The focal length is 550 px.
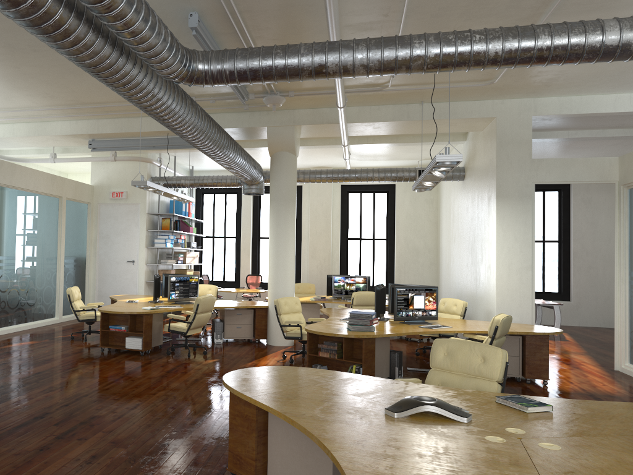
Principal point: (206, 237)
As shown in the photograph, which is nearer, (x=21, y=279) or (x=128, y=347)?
(x=128, y=347)

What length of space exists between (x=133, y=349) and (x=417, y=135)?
7.74m

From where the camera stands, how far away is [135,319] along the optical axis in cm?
936

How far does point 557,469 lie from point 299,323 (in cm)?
610

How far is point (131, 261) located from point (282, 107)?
625 cm

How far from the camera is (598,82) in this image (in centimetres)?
832

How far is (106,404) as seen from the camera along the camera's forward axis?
608cm

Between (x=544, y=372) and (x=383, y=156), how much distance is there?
8.20 m

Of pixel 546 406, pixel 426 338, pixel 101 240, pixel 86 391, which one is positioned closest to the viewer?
pixel 546 406

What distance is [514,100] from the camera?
9.24 metres

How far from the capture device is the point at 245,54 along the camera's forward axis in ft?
17.2

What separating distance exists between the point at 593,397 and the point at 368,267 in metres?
17.1

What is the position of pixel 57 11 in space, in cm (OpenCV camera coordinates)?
(-109, -165, 399)

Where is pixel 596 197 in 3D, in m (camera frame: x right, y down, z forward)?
(10.59, -1.08, 14.88)

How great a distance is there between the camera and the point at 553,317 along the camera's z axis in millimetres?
15048

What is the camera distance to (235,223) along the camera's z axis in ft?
77.7

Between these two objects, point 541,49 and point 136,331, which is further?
point 136,331

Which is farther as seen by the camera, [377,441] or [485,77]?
[485,77]

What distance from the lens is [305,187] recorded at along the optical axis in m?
17.0

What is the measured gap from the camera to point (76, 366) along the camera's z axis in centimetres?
811

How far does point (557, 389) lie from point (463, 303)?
2.33 meters

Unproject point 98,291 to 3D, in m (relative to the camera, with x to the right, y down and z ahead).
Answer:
(-2.90, 1.45, 14.67)

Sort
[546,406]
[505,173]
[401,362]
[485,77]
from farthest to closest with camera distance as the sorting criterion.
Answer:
[505,173] > [485,77] > [401,362] > [546,406]
